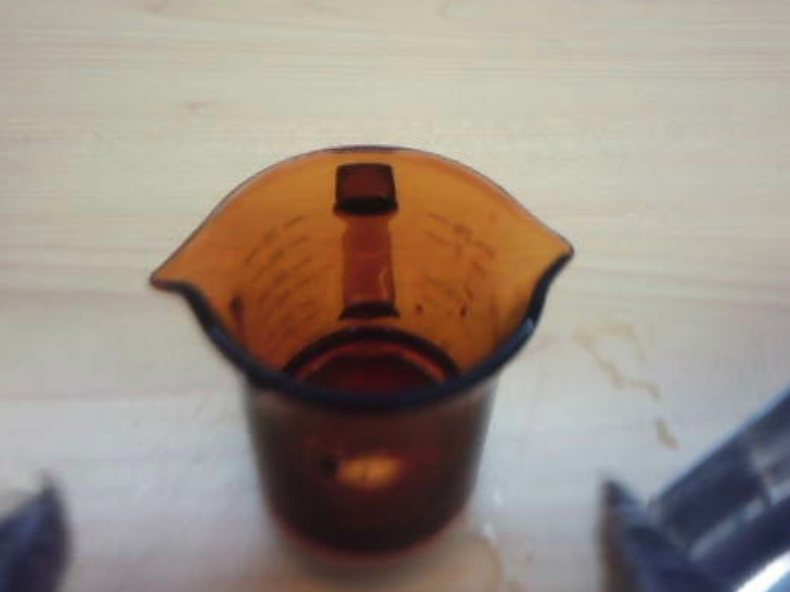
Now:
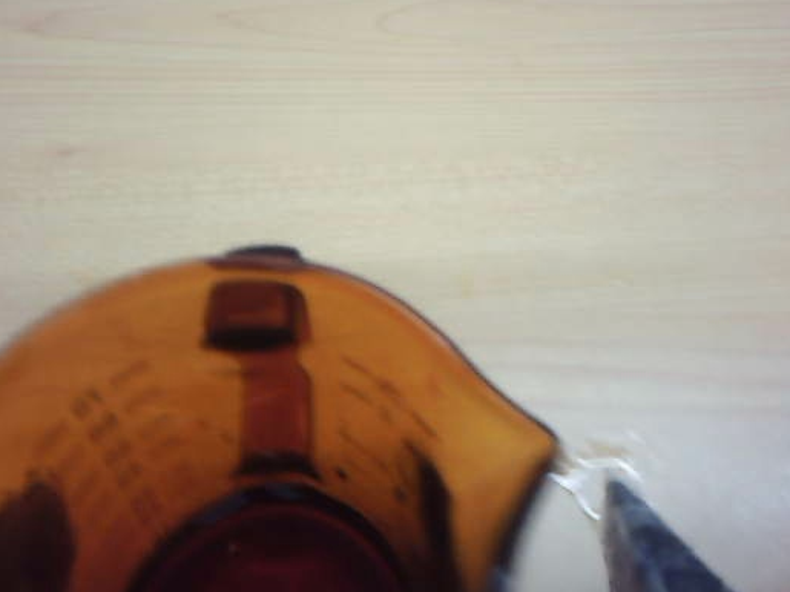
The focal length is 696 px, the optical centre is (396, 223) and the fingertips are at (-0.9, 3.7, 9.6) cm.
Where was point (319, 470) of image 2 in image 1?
[402, 310]
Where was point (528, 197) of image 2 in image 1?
[563, 149]
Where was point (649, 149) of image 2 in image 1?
[666, 116]
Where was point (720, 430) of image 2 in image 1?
[706, 317]
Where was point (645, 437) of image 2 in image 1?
[646, 319]
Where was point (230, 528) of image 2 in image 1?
[342, 355]
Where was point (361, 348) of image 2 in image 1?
[440, 204]
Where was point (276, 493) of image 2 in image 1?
[375, 332]
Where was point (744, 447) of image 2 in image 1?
[725, 329]
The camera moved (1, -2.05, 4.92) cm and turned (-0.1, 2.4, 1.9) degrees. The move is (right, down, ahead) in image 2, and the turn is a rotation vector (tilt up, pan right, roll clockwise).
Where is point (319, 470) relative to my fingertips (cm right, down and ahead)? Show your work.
Same point in image 1: (402, 310)
Lens distortion: small
Corrected for the turn = (402, 310) rotated by (0.1, -2.4, -1.9) degrees = (376, 309)
Disparity in y = 309 - 470 = -161 px
Pixels from centre = 309 - 223 = 86 px
Depth = (focal length · move down - pixels from centre · move ahead) / disparity = (696 · (-2.05) - 86 · 4.92) / (-161) = (-1426.8 - 423.12) / (-161) = -1849.92 / (-161) = 11.5 cm
Right of the camera = (x - centre x) · depth / focal length = (319 - 396) · 11.5 / 696 = -1.3 cm
Down from the camera = (y - centre y) · depth / focal length = (470 - 223) · 11.5 / 696 = 4.1 cm
Offset = (right, down, depth) - fingertips = (-1.3, 4.1, 11.5) - (-0.9, 3.7, 9.6) = (-0.4, 0.4, 1.9) cm
If I closed now, would that point be between the fingertips? maybe
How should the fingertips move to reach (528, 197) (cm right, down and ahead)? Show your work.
Same point in image 1: (563, 149)
Lens distortion: small
Corrected for the turn = (563, 149) rotated by (0.1, -2.4, -1.9) degrees = (530, 143)
Disparity in y = 143 - 197 = -54 px
Pixels from centre = 143 - 223 = -80 px
Depth = (focal length · move down - pixels from centre · move ahead) / disparity = (696 · (-2.05) - (-80) · 4.92) / (-54) = (-1426.8 - (-393.6)) / (-54) = -1033.2 / (-54) = 19.1 cm
Right of the camera = (x - centre x) · depth / focal length = (528 - 396) · 19.1 / 696 = 3.6 cm
Down from the camera = (y - centre y) · depth / focal length = (197 - 223) · 19.1 / 696 = -0.7 cm
Offset = (right, down, depth) - fingertips = (3.6, -0.7, 19.1) - (-0.9, 3.7, 9.6) = (4.5, -4.4, 9.5) cm
If I closed now, would that point be between the fingertips? no
